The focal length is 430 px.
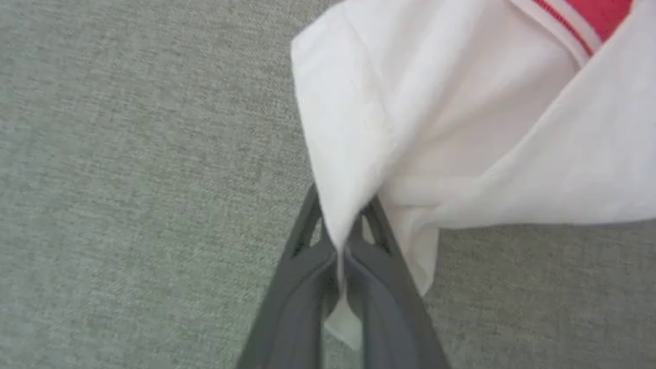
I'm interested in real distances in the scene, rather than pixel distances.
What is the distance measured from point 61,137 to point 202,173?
0.135ft

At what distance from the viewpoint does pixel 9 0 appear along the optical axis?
0.131m

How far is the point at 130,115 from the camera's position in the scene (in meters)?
0.123

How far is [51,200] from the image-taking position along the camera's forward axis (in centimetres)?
12.0

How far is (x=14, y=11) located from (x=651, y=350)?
20.8 cm

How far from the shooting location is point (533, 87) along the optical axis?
108 millimetres

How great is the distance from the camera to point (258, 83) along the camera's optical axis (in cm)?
12.3

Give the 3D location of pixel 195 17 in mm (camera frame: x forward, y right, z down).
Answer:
(128, -40, -50)

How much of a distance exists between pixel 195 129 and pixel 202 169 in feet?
0.038

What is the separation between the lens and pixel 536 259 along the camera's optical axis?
11.5 centimetres

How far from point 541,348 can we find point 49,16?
0.558ft

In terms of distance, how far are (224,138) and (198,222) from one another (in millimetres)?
24

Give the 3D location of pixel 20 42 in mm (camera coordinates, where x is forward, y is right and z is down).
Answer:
(128, -92, -42)

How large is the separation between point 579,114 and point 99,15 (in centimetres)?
14.0

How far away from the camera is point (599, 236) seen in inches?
4.54

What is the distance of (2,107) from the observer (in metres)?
0.124

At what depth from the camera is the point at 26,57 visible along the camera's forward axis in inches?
5.00

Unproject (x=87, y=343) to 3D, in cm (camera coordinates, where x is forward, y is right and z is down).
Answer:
(11.6, -6.0, 4.0)
